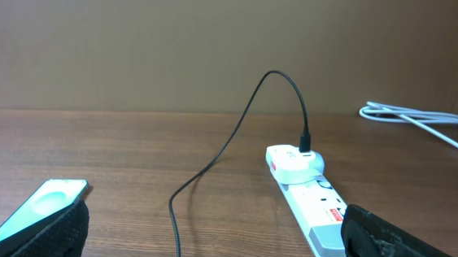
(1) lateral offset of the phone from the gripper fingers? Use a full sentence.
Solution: The side-to-side move that centers the gripper on the phone is 22.2 cm to the left.
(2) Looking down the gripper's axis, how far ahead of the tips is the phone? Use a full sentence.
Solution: The axial distance from the jaws to the phone is 22.1 cm.
